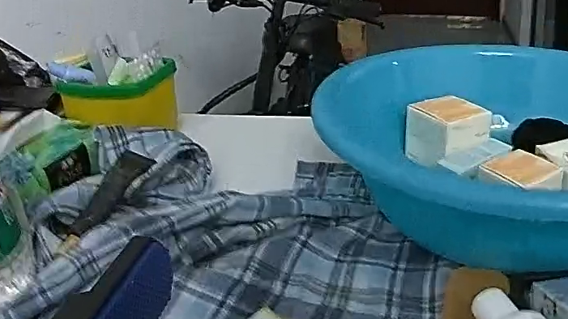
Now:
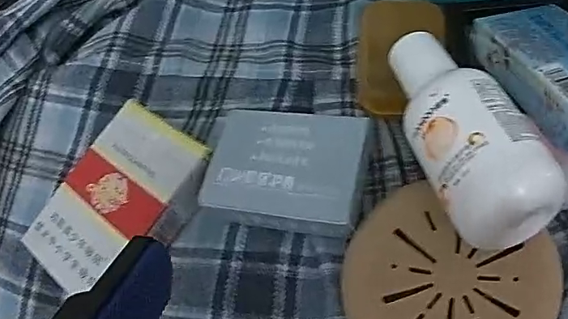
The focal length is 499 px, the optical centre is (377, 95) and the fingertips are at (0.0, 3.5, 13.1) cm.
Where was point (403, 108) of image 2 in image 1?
out of view
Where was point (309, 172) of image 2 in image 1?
out of view
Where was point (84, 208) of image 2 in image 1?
out of view
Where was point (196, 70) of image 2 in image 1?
[314, 299]
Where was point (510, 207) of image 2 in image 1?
out of view
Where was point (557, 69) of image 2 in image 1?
out of view
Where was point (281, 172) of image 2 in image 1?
out of view
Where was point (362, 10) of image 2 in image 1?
[447, 274]
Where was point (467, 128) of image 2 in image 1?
out of view
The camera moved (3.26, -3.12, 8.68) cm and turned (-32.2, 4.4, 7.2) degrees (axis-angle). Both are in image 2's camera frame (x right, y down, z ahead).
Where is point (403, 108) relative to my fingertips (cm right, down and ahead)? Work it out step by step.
Same point in image 1: out of view, so can't triangulate
Estimated depth ~ 21.9 cm
Right of the camera = (x - centre x) * depth / focal length = (403 - 377) * 21.9 / 499 = 1.1 cm
Down from the camera = (y - centre y) * depth / focal length = (108 - 95) * 21.9 / 499 = 0.6 cm
Offset = (right, down, depth) - fingertips = (1.1, 0.6, 21.9) - (0.0, 3.5, 13.1) = (1.1, -2.9, 8.8) cm
Would the fingertips close on that exact spot? no
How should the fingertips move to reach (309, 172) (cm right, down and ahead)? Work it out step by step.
Same point in image 1: out of view, so can't triangulate
Estimated depth ~ 19.1 cm
Right of the camera = (x - centre x) * depth / focal length = (309 - 377) * 19.1 / 499 = -2.6 cm
Down from the camera = (y - centre y) * depth / focal length = (172 - 95) * 19.1 / 499 = 2.9 cm
Offset = (right, down, depth) - fingertips = (-2.6, 2.9, 19.1) - (0.0, 3.5, 13.1) = (-2.6, -0.6, 6.0) cm
Would the fingertips close on that exact spot? no
